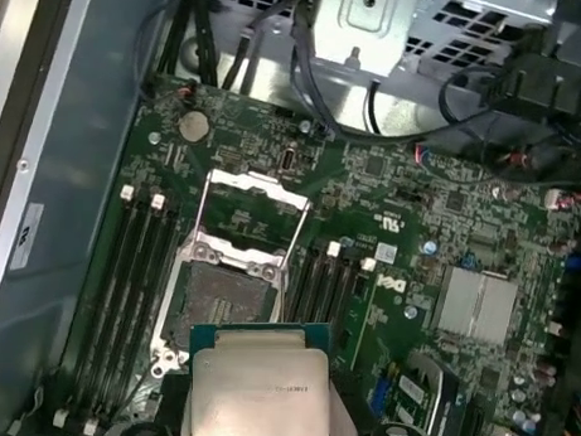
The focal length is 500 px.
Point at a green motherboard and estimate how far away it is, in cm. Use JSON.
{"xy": [429, 260], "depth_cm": 32.6}
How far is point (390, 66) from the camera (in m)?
0.255
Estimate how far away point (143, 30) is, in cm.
30.0
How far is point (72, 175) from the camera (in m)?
0.257
